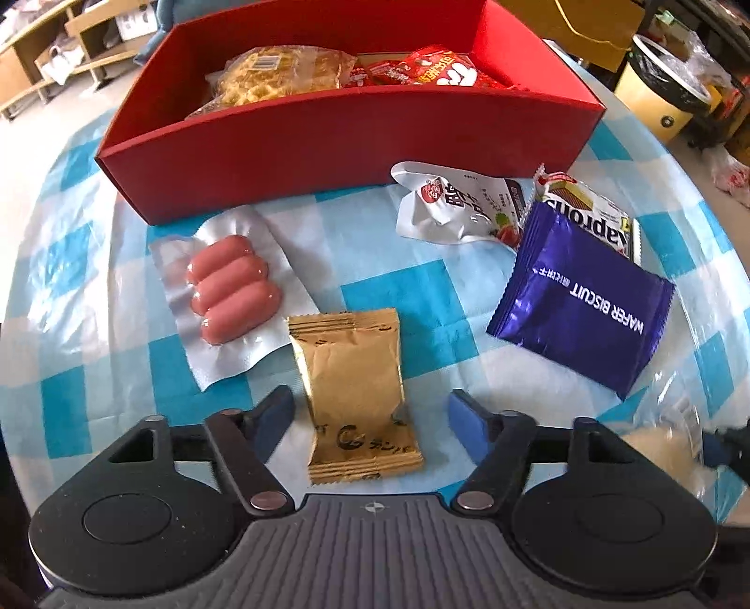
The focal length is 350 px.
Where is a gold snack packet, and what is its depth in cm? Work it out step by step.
Position in the image: (356, 398)
Edges: (344, 312), (368, 479)
Span in the image = sqrt((368 - 344)^2 + (479 - 312)^2) = 169 px
Actual span: about 7.5 cm
Depth = focal length * actual span / span in the image = 350 * 7.5 / 169 = 15.5 cm
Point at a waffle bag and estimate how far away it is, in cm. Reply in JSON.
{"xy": [281, 70], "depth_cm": 17.1}
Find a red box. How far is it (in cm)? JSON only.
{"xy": [328, 155], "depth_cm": 16.7}
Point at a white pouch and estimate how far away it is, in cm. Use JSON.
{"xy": [450, 206], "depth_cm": 17.0}
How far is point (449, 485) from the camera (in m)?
0.147
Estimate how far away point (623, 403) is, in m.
0.159
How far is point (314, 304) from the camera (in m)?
0.165
